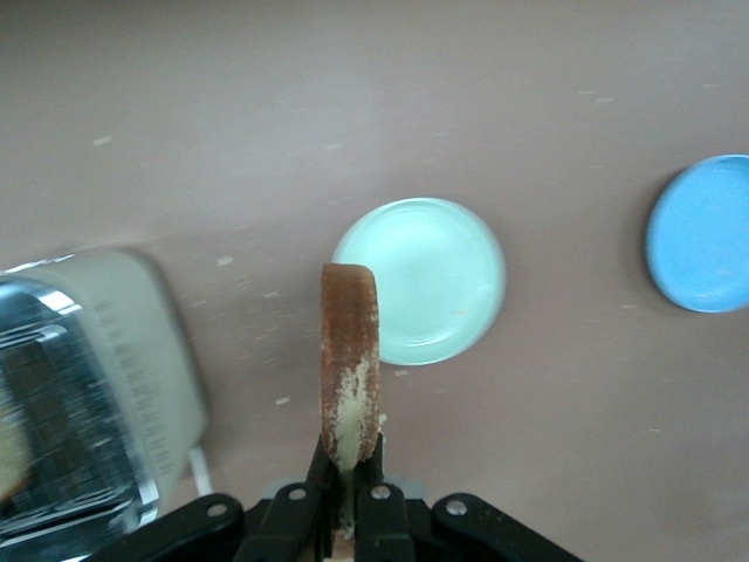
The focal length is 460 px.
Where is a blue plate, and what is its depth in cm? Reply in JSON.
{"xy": [698, 231], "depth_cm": 56.4}
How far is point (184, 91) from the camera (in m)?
0.482
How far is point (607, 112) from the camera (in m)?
0.532
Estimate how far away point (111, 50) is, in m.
0.467
